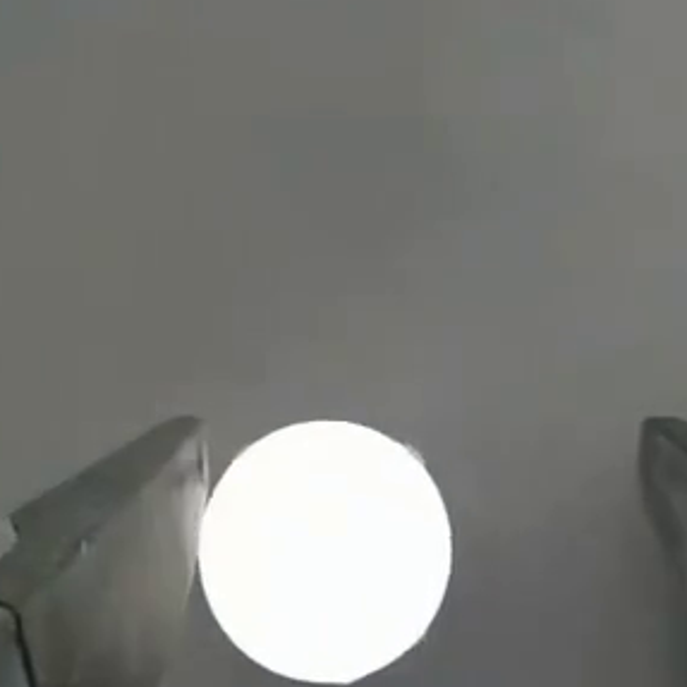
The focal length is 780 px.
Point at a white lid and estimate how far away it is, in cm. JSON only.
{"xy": [326, 549], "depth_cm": 13.4}
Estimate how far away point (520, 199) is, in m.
0.271
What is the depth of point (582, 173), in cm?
27.4
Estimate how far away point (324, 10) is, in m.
0.291
